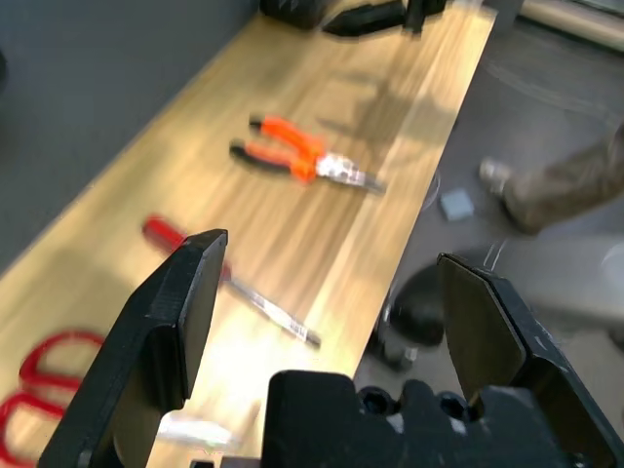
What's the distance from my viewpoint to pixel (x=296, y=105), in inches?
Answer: Maybe 17 inches.
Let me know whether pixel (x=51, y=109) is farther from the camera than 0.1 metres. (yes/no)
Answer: yes
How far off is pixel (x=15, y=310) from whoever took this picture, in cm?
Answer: Roughly 32 centimetres.
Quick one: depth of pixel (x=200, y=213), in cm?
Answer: The camera is 36 centimetres from pixel (x=200, y=213).
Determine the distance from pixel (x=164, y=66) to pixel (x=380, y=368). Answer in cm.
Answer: 71 centimetres or so.
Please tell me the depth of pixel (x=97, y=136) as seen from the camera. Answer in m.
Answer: The depth is 0.34 metres.
